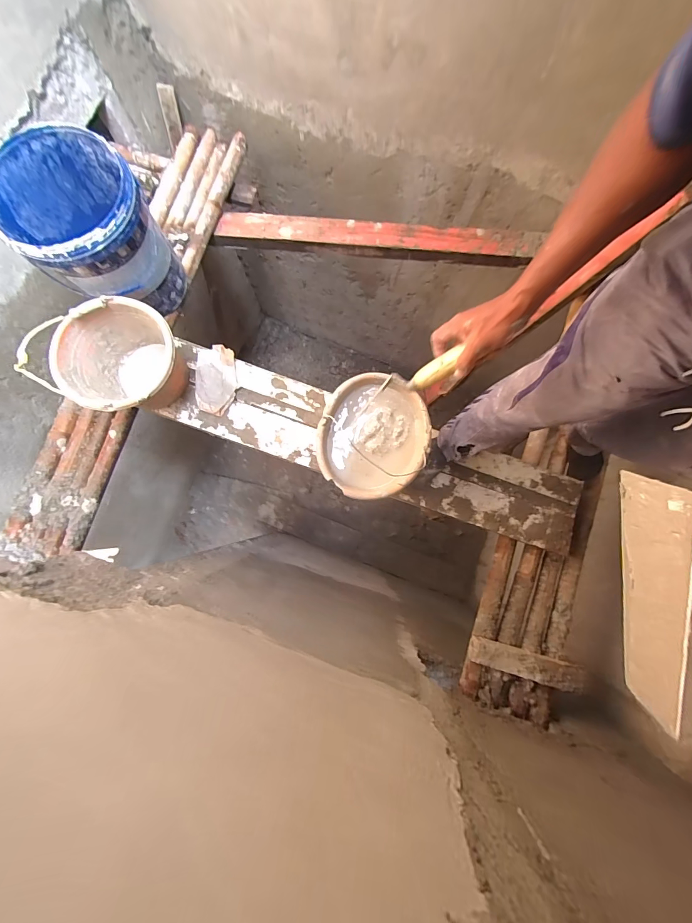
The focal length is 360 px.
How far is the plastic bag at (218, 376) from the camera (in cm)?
100.6
